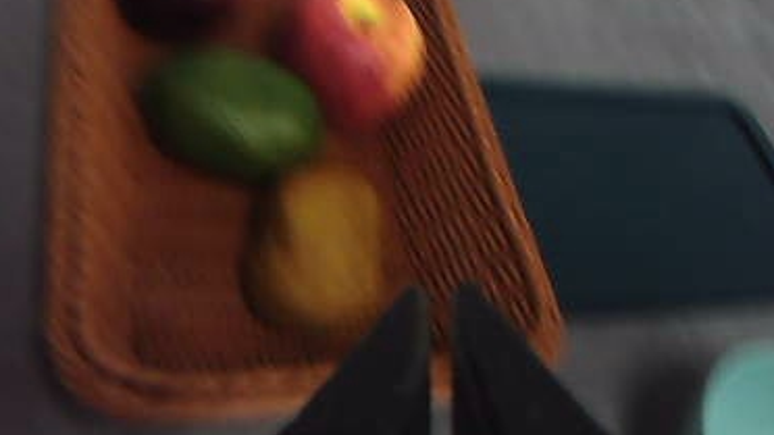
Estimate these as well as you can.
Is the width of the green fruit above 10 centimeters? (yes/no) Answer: no
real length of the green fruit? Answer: 8.1 centimeters
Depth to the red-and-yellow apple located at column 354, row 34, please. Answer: 44.3 centimeters
